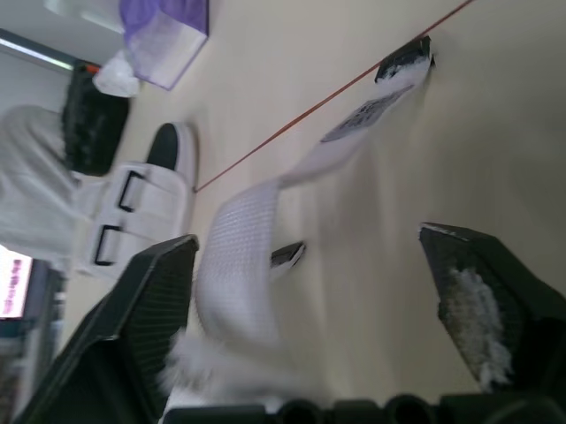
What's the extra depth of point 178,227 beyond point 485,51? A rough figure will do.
0.16m.
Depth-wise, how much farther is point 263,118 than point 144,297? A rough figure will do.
0.15m.
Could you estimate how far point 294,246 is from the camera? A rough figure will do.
0.17m.
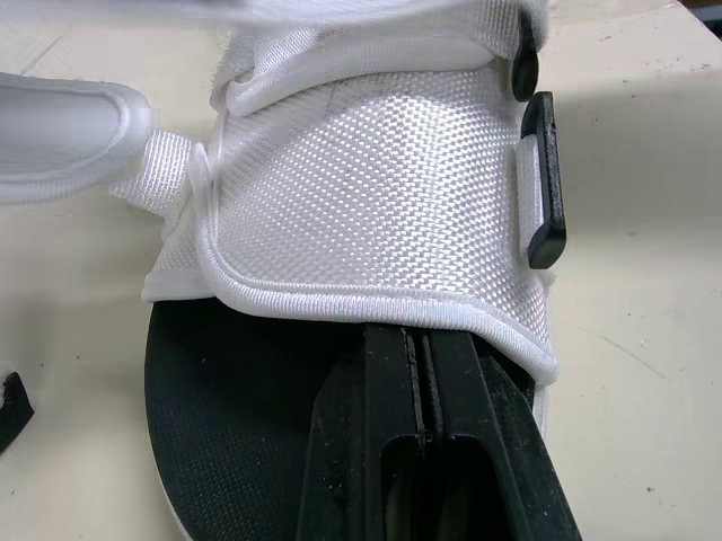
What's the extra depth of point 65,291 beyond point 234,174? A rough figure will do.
0.03m.
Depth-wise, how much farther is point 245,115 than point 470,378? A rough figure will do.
0.05m.
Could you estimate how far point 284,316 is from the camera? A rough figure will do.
0.08m.
